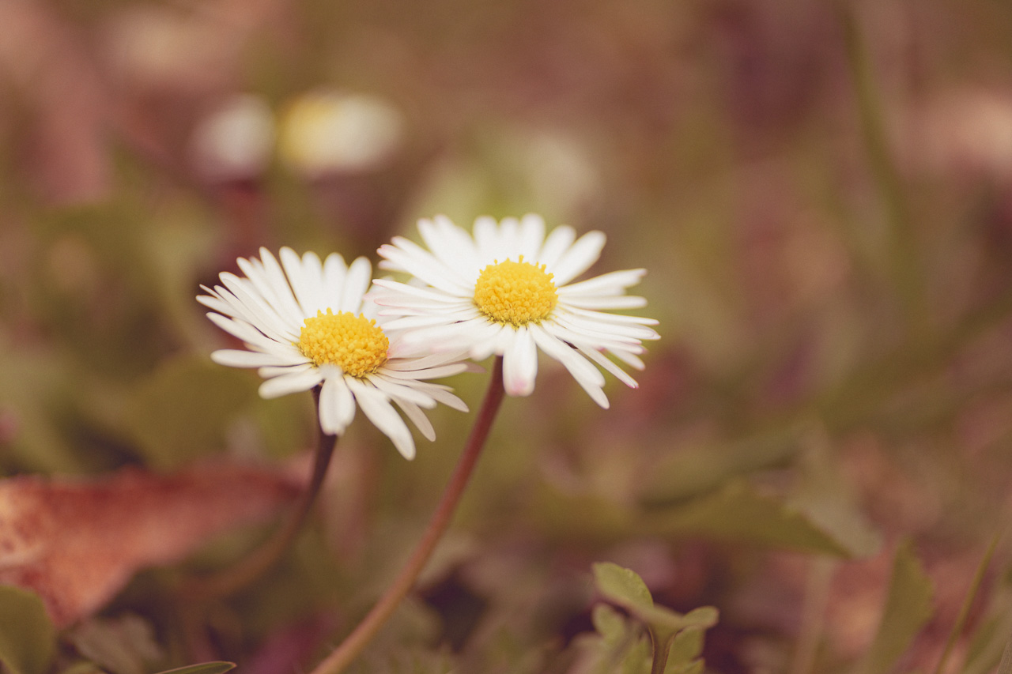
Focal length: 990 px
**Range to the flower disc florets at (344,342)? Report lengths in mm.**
83 mm

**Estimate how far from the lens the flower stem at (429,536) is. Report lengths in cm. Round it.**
9 cm

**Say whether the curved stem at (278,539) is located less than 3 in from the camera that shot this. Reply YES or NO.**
NO

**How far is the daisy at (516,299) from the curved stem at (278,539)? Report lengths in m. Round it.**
0.03 m

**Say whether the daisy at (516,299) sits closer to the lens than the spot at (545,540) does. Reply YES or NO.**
YES

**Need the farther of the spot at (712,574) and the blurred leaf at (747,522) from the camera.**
The spot at (712,574)

